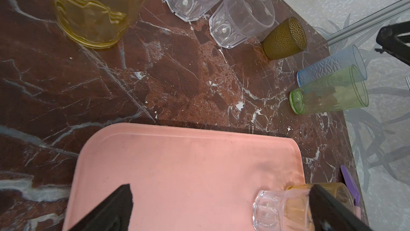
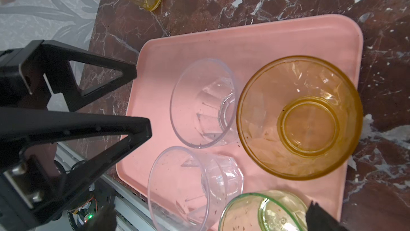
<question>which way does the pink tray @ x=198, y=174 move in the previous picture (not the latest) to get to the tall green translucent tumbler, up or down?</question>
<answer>Up</answer>
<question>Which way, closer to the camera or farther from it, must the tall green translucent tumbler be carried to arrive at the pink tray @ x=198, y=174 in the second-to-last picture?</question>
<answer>Closer</answer>
